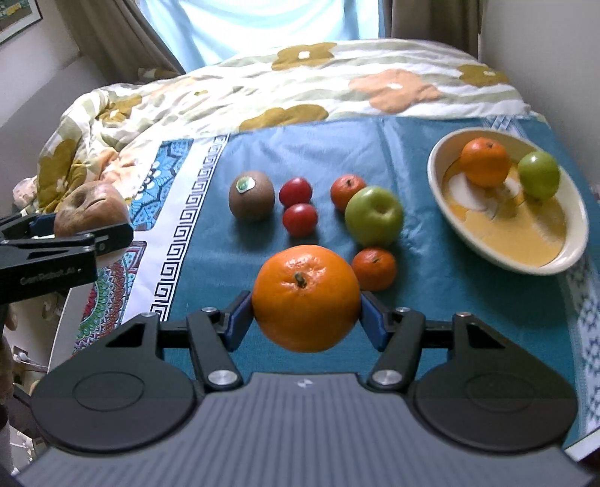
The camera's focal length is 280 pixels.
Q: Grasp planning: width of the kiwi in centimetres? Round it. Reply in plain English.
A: Approximately 5 cm.
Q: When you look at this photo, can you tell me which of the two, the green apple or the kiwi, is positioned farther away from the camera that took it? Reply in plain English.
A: It would be the kiwi.
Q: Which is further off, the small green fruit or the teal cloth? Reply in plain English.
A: The teal cloth, I'd say.
